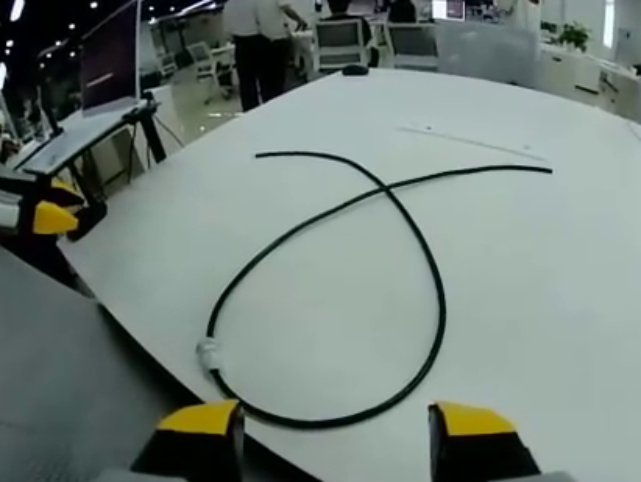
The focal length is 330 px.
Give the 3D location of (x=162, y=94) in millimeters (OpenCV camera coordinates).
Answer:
(-1032, -963, 1823)

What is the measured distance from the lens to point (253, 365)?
25.8 centimetres

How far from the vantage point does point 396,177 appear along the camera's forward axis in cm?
45.8

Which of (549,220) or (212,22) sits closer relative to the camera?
(549,220)

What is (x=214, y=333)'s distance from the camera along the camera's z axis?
0.290m

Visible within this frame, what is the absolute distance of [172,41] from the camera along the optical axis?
4.719 m

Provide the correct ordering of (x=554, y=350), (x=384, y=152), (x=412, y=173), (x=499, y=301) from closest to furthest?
1. (x=554, y=350)
2. (x=499, y=301)
3. (x=412, y=173)
4. (x=384, y=152)

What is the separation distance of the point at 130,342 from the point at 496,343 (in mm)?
359

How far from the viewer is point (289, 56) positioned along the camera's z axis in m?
3.258

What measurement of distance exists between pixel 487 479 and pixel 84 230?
2.110 ft

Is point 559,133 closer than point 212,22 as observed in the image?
Yes

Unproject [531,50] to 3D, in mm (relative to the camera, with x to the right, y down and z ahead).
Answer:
(832, -801, 975)

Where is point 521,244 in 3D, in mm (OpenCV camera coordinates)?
(223, 0, 319)

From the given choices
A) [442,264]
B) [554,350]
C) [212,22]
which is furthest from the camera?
[212,22]

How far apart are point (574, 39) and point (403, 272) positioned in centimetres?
340.4

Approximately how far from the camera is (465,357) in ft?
0.759

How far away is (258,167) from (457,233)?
1.134 ft

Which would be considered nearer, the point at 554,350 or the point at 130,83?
the point at 554,350

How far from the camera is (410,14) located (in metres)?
1.907

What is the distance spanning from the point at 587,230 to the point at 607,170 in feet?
0.793

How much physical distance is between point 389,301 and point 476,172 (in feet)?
0.918

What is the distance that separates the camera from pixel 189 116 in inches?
152.41

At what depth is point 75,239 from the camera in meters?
0.480
